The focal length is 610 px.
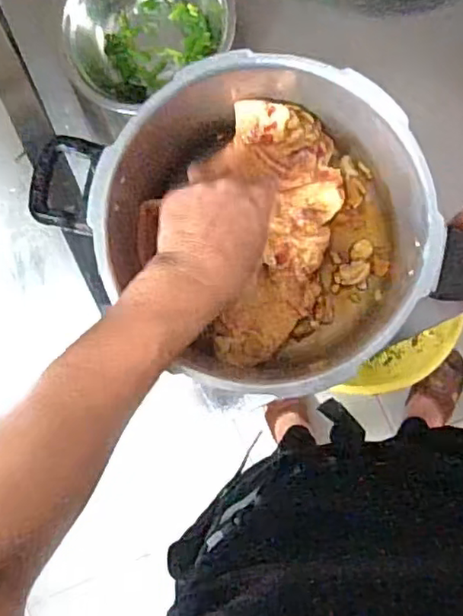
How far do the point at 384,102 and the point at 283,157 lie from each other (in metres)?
0.111

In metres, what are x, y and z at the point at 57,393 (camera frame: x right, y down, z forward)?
(-0.094, 0.045, 0.335)

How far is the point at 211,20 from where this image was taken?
571 millimetres

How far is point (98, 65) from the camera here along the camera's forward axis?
1.901 ft

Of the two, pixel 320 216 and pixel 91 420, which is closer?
pixel 91 420

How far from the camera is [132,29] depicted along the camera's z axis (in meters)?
0.597

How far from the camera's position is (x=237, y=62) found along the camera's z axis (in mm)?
419

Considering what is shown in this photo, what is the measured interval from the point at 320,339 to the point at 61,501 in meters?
0.286

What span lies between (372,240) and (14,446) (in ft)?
1.174

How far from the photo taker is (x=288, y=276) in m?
0.526

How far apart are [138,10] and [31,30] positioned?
123mm

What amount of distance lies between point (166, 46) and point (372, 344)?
379 millimetres

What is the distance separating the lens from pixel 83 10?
55.7 centimetres

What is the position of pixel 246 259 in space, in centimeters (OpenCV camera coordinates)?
(1.0, -3.4, 41.0)

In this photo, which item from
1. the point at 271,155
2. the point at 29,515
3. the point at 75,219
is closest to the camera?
the point at 29,515

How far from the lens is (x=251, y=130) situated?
0.488 metres

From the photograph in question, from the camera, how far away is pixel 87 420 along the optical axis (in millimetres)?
343

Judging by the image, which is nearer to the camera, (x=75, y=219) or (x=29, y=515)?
(x=29, y=515)

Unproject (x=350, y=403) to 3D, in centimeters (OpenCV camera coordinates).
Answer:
(25.9, 20.4, 132.2)

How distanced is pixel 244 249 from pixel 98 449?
0.514 ft

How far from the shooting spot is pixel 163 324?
365 mm

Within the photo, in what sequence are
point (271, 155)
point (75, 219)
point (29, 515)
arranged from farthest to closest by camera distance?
1. point (271, 155)
2. point (75, 219)
3. point (29, 515)
